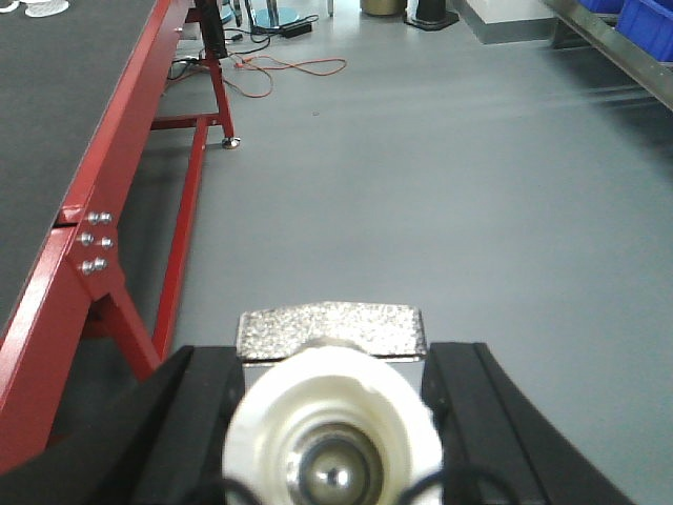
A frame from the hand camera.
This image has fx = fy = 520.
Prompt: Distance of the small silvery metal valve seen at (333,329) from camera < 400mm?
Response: yes

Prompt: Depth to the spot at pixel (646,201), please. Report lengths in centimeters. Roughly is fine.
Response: 180cm

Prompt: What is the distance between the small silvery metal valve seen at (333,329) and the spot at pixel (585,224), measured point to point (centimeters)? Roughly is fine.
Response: 177cm

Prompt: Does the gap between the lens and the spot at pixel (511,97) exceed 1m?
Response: yes

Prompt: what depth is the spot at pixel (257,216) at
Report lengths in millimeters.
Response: 1802mm

